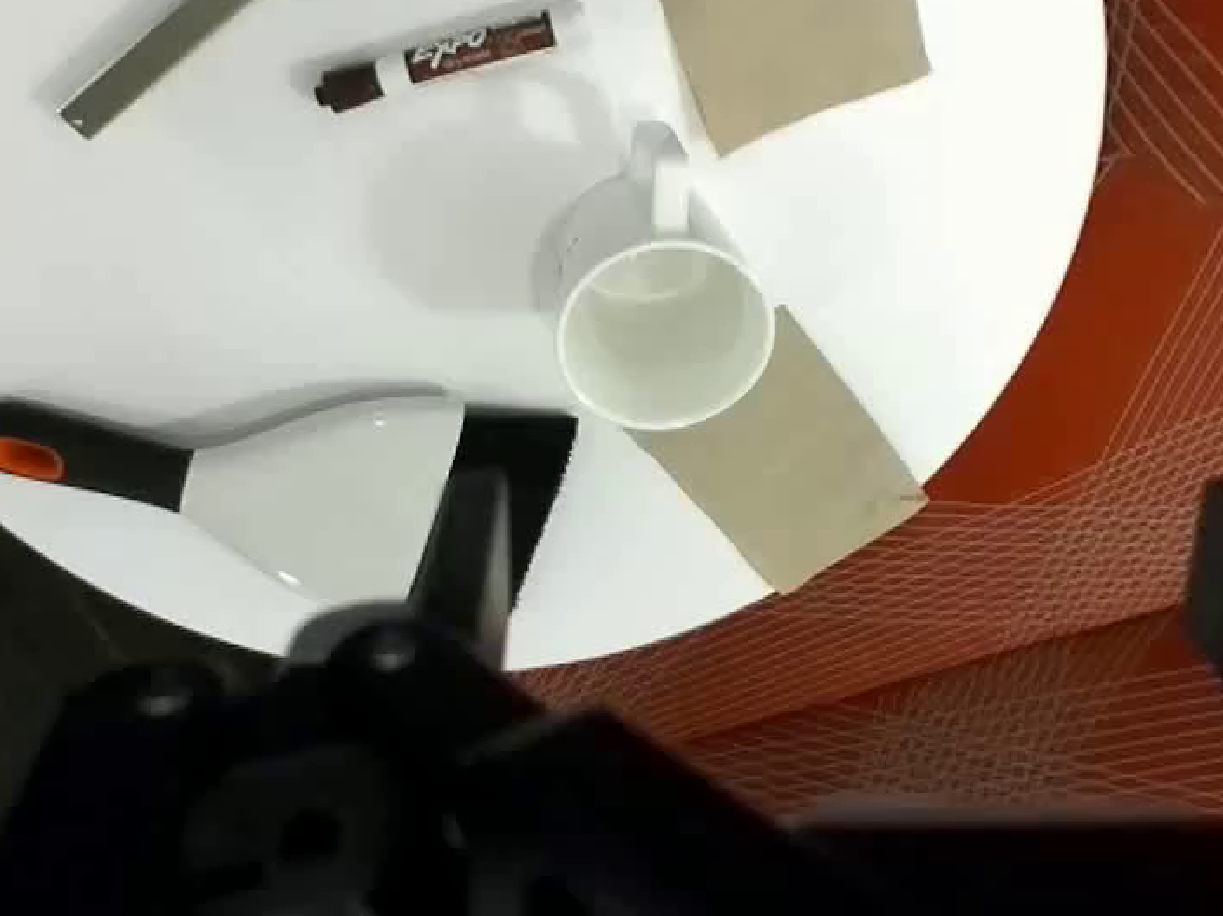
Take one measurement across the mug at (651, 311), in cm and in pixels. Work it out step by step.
Real span: about 12.0 cm
Endpoints: (584, 192), (711, 417)
Span in the image = sqrt((711 - 584)^2 + (417 - 192)^2) = 258 px
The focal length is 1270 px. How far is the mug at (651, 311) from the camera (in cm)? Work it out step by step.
Depth = focal length * real span / span in the image = 1270 * 12.0 / 258 = 59.1 cm
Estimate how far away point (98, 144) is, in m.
0.554
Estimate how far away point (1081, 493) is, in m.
1.131
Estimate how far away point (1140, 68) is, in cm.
91.4
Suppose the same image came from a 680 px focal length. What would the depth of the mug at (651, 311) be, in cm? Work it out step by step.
Depth = focal length * real span / span in the image = 680 * 12.0 / 258 = 31.6 cm
